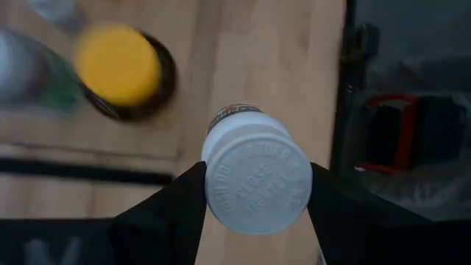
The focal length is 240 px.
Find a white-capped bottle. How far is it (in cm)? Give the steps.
Pixel: (255, 175)
Opposite edges: (205, 175), (309, 162)
Apparent size = sqrt((309 - 205)^2 + (175 - 162)^2) = 105 px
True size: about 4.1 cm
Depth = focal length * true size / apparent size = 240 * 4.1 / 105 = 9.4 cm
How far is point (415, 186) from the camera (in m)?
0.853
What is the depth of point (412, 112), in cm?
102.1
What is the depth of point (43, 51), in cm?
19.2
